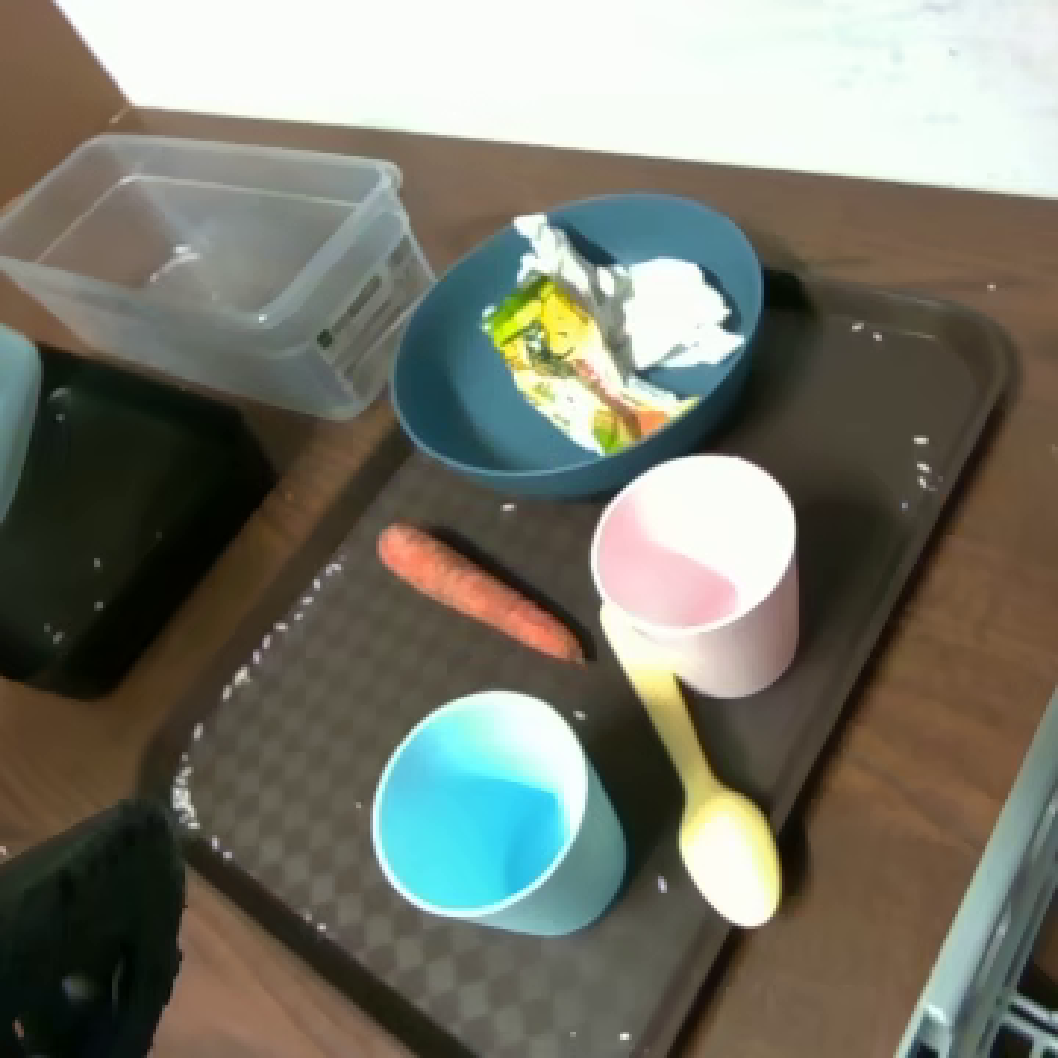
- the light blue cup at (x=501, y=850)_width: 0.082 m
- distance camera to the light blue cup at (x=501, y=850): 0.361 m
